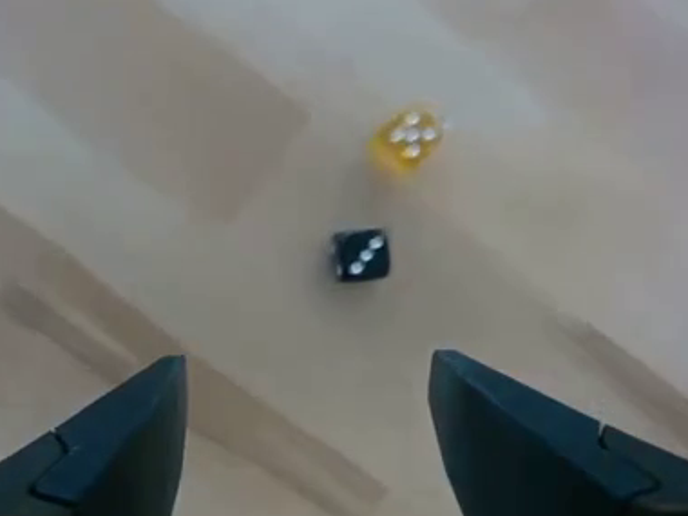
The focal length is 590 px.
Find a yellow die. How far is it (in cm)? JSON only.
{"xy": [408, 140], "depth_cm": 16.3}
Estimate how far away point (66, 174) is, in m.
0.17
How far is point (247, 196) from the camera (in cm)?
16.9
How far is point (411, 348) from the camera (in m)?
0.17
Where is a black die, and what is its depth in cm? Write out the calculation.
Location: (359, 256)
Endpoints: (332, 255), (390, 255)
Apparent size = 390 − 332 = 58 px
True size ≈ 1.5 cm
Depth = focal length × true size ÷ apparent size = 590 × 1.5 ÷ 58 = 15.3 cm
